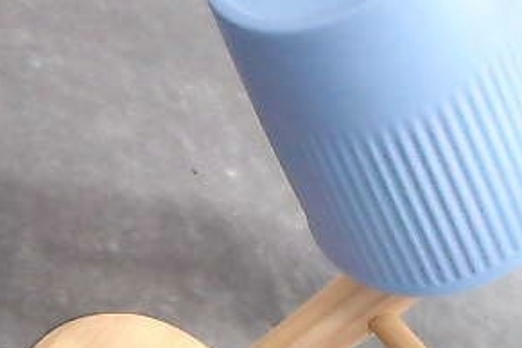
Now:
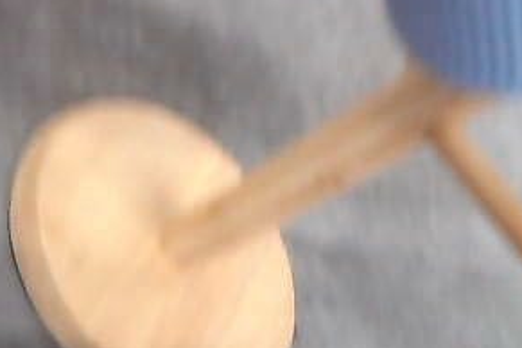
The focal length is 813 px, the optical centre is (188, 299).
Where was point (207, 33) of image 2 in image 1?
[178, 232]
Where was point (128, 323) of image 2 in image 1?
out of view
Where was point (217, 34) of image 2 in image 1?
[188, 232]
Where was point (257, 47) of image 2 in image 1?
[226, 237]
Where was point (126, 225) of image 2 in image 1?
out of view
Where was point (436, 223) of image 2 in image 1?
out of view
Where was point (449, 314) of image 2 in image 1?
out of view
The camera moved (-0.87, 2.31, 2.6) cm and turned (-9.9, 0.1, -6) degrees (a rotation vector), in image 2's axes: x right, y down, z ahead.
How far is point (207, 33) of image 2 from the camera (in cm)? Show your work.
Same point in image 1: (178, 232)
Lens distortion: small
Corrected for the turn = (178, 232) rotated by (9.9, -0.1, 6) degrees = (191, 87)
Disparity in y = 87 - 33 = 54 px
Pixels from centre = 87 - 299 = -212 px
Depth = (focal length · move down - pixels from centre · move ahead) / disparity = (813 · 2.31 - (-212) · 2.6) / 54 = (1878.03 - (-551.2)) / 54 = 2429.23 / 54 = 45.0 cm
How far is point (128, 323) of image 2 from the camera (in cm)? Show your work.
Same point in image 1: out of view, so can't triangulate
Depth by eye ≈ 32.2 cm
